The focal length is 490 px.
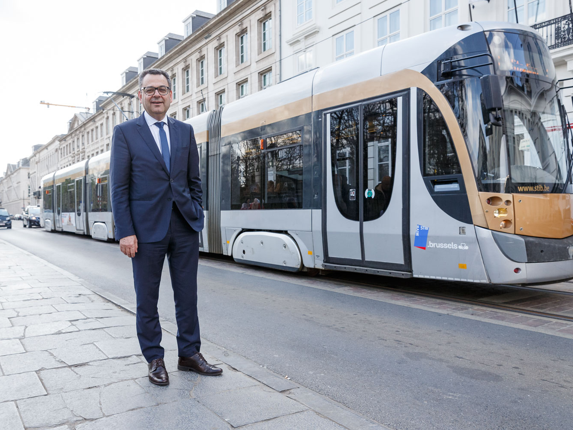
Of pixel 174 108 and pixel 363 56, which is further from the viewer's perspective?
pixel 174 108

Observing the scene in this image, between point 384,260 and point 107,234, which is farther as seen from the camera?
point 107,234

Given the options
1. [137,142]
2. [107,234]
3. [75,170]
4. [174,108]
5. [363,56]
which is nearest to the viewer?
[137,142]

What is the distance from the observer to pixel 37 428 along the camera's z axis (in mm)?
2502

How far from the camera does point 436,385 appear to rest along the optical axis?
341cm

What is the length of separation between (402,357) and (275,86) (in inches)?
241

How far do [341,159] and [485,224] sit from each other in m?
2.39

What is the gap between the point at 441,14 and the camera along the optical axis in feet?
57.7

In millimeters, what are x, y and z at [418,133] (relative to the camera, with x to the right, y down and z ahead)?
(1689, -1035, 6337)

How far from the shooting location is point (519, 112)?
5.93 m

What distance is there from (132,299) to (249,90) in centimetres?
2303

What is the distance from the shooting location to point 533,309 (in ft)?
18.9

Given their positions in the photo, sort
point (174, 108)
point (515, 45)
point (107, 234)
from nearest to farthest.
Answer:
point (515, 45)
point (107, 234)
point (174, 108)

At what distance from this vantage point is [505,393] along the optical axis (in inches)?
129

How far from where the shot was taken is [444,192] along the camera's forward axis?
19.9ft

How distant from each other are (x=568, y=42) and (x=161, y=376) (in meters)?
15.6

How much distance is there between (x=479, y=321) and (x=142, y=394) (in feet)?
12.0

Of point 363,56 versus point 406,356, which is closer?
point 406,356

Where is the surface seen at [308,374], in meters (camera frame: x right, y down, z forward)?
(0.16, 1.17, 3.61)

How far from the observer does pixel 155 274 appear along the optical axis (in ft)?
11.0

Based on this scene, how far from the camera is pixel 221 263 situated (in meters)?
10.9

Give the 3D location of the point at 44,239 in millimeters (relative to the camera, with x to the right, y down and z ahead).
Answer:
(-10091, 1014, 20299)

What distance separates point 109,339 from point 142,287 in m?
1.21
